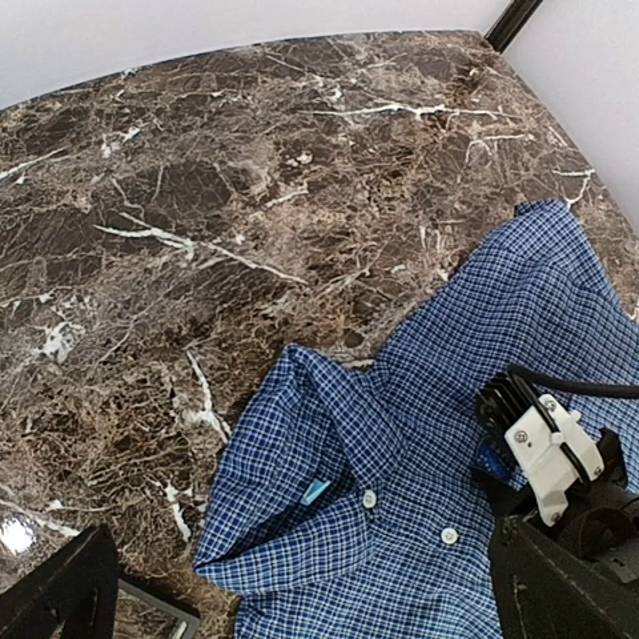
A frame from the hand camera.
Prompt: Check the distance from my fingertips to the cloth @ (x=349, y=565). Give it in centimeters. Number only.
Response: 21

